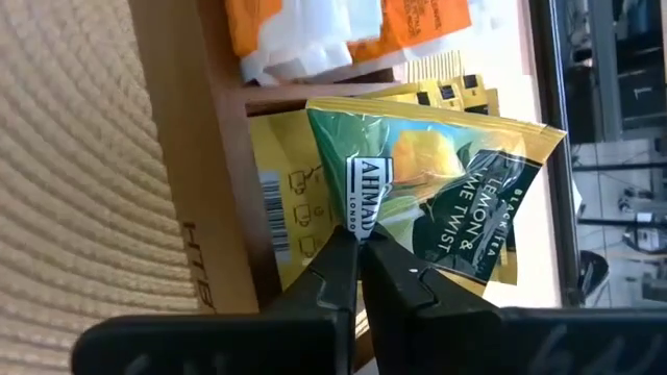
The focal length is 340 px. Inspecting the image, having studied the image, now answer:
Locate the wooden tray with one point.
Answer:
(198, 178)

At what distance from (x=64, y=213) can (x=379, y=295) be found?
0.093 metres

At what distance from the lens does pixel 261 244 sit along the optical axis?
98 mm

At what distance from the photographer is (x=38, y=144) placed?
3.71 inches

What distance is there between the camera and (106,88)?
0.106 m

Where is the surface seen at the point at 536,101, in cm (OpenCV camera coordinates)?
(22.6, -9.5, 37.4)

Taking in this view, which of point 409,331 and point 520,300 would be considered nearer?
point 409,331

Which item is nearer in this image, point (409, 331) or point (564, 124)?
point (409, 331)

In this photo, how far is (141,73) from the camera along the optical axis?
0.368 feet

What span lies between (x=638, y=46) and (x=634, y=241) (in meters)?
1.823

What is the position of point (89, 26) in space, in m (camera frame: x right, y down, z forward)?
(-0.074, -0.049, 0.103)

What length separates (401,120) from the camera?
0.351 feet

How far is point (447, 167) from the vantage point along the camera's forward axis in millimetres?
112

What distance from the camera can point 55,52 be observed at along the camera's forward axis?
0.097 metres

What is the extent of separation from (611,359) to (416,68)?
20.4 cm

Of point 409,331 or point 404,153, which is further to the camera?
point 404,153

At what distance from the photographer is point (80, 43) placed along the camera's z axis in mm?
101

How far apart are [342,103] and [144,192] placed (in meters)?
0.071
